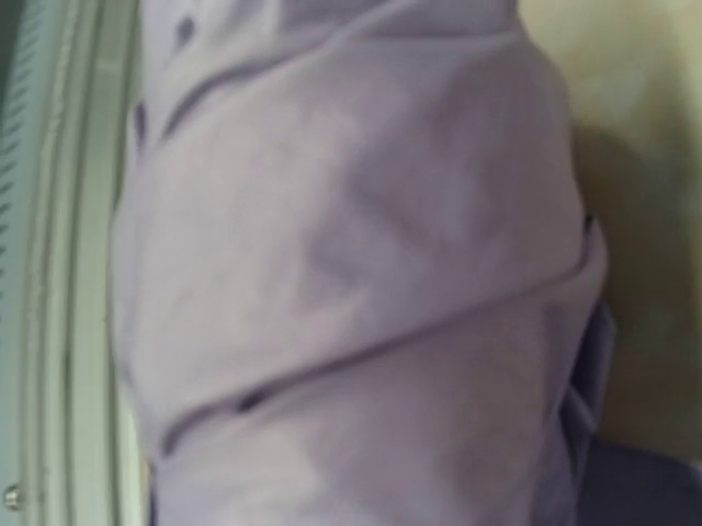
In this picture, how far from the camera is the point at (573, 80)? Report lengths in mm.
around 102mm
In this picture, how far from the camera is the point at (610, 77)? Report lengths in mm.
around 98mm
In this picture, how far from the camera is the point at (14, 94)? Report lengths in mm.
around 259mm
